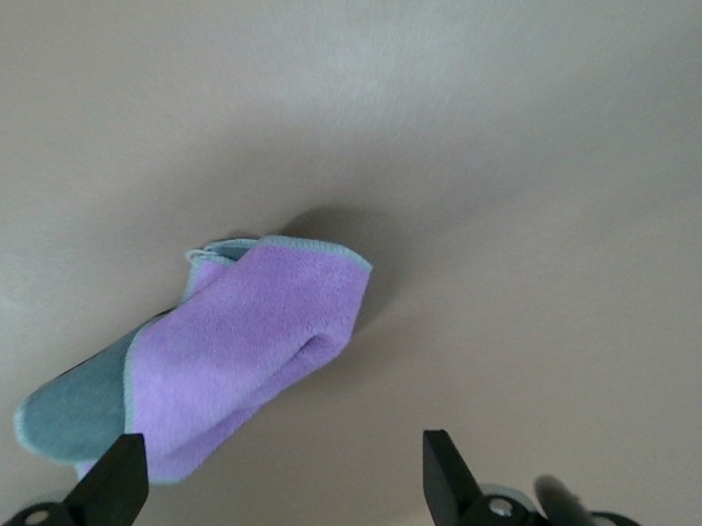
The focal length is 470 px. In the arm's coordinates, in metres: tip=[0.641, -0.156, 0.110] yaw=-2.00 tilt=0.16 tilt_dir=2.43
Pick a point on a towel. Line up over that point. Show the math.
Towel: pixel (267, 312)
Where the gripper would land: (301, 336)
Gap right in the picture ~ -0.018 m
Gap up in the picture ~ 0.011 m
Picture right, in the arm's axes = (cos(yaw), sin(yaw)) = (cos(-2.00), sin(-2.00)) = (-0.416, -0.909)
Picture up, in the arm's axes = (-sin(yaw), cos(yaw)) = (0.909, -0.416)
Move = gap right * picture right + gap up * picture up = -0.018 * (-0.416, -0.909) + 0.011 * (0.909, -0.416) = (0.017, 0.012) m
Goal = tip + move = (0.641, -0.156) + (0.017, 0.012) = (0.658, -0.144) m
Length of the move = sqrt(0.017**2 + 0.012**2) = 0.021 m
Lined up before moving (within 0.02 m)? 0.021 >= 0.02, so no
